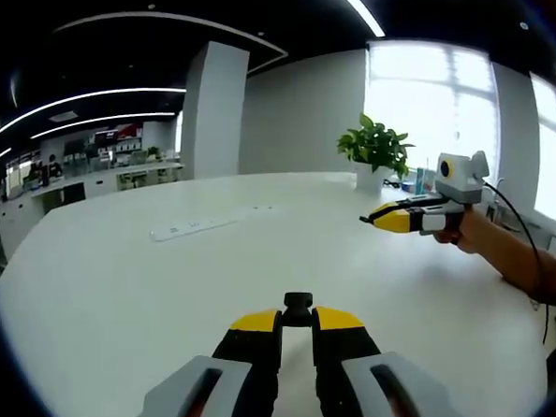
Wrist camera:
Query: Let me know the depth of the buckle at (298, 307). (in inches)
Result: I'd say 4.8 in.
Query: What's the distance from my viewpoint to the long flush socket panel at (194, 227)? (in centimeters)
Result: I'd say 34.7 cm.
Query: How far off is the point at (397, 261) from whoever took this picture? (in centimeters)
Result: That's 25.8 cm.
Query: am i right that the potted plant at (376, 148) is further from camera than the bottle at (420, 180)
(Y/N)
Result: Y.
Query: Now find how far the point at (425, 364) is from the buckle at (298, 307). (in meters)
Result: ~0.125 m
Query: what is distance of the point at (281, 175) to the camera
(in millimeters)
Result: Maybe 1141 mm.
